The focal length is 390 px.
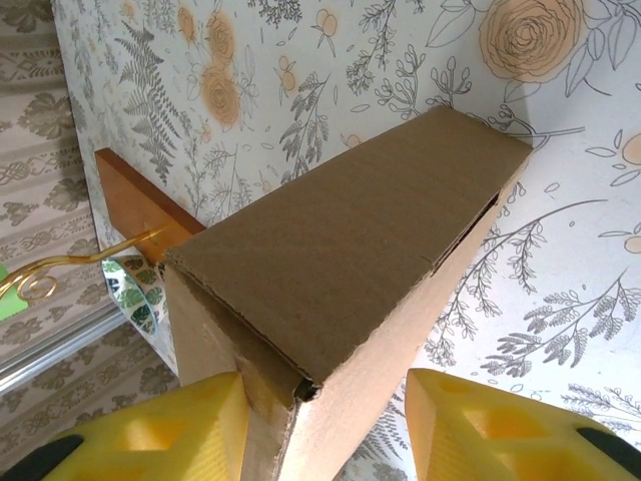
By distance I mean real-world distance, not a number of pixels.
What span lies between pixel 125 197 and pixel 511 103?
0.439m

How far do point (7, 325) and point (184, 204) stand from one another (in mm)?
521

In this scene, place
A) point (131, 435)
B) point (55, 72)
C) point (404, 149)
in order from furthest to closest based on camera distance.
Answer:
1. point (55, 72)
2. point (404, 149)
3. point (131, 435)

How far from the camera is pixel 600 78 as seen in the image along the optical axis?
0.152 meters

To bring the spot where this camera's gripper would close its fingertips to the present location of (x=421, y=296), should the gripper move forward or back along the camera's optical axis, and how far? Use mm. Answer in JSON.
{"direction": "forward", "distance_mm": 22}

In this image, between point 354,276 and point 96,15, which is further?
point 96,15

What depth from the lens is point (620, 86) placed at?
14.9cm

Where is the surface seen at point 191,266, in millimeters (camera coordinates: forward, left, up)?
(95, 32, -6)

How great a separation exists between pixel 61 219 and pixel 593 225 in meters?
0.706

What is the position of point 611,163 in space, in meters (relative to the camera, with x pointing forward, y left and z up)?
(0.162, -0.121, 0.032)

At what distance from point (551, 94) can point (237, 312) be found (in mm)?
160

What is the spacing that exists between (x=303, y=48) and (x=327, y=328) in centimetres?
20.0

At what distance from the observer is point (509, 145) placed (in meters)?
0.174

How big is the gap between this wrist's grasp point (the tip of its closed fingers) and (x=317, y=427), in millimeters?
18

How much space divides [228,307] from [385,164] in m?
0.078

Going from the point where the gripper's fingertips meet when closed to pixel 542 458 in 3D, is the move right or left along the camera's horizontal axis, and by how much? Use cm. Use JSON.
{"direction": "right", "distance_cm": 3.2}

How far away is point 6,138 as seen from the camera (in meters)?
0.483

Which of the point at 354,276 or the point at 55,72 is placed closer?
the point at 354,276

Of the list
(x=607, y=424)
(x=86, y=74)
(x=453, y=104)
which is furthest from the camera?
(x=86, y=74)

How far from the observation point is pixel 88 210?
653 mm

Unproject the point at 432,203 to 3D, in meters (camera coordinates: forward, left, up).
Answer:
(0.127, -0.035, 0.012)

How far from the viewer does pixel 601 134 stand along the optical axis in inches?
6.30

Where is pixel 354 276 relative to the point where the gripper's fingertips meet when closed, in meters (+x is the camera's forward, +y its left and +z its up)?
(0.006, -0.007, 0.027)

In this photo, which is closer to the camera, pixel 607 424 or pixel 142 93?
pixel 607 424

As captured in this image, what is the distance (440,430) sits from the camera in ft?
0.227

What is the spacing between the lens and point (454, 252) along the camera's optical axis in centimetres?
12.9

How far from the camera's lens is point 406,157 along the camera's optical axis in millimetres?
145
